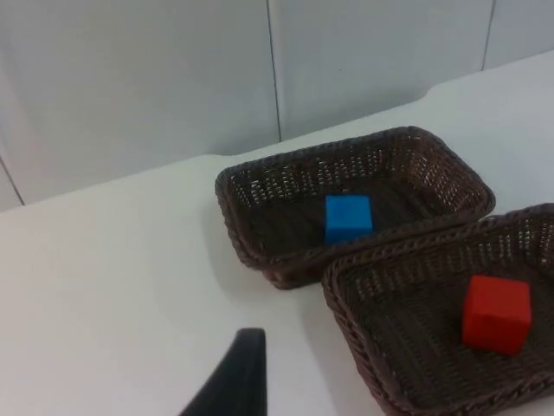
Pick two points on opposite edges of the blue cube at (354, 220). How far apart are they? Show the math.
True span ~ 5.2 cm
Opposite edges: (325, 220), (372, 220)
Apparent span = 372 - 325 = 47 px
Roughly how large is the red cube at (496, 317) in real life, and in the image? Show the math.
True span ~ 6.7 cm
Opposite edges: (491, 350), (503, 278)
Apparent span = sqrt((503 - 491)**2 + (350 - 278)**2) = 73 px
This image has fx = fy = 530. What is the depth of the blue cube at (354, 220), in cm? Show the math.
Distance = focal length * true span / apparent span = 530 * 5.2 / 47 = 58.6 cm
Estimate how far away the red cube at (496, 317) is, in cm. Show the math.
Distance = focal length * true span / apparent span = 530 * 6.7 / 73 = 48.6 cm
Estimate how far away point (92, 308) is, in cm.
59.4
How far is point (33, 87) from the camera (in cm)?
66.8
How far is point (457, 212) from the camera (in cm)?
57.4
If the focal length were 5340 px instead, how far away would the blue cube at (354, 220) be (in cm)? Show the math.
Distance = focal length * true span / apparent span = 5340 * 5.2 / 47 = 590.8 cm
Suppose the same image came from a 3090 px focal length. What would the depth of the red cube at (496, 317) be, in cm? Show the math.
Distance = focal length * true span / apparent span = 3090 * 6.7 / 73 = 283.6 cm
